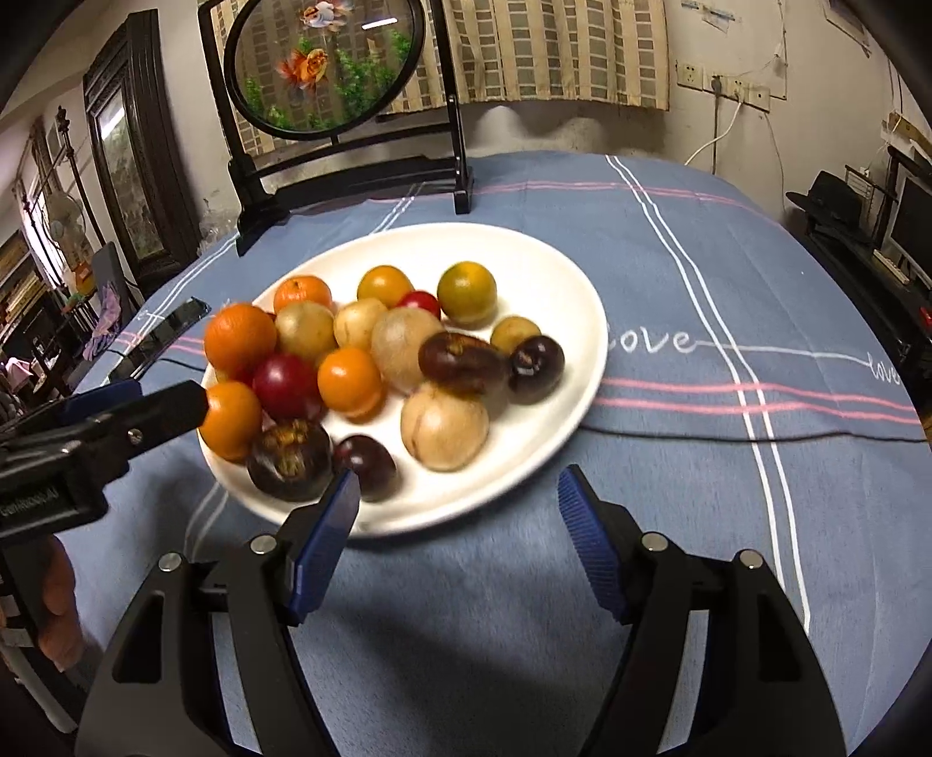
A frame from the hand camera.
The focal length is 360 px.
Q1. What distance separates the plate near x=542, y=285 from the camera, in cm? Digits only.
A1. 22.5

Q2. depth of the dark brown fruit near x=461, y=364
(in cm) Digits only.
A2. 14.2

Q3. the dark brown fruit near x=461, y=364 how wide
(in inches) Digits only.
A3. 1.0

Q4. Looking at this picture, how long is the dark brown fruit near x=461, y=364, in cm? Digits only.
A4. 3.8

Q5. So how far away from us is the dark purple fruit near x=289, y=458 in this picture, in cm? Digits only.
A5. 14.3

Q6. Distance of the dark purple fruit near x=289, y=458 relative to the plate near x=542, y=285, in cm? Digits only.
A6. 18.1

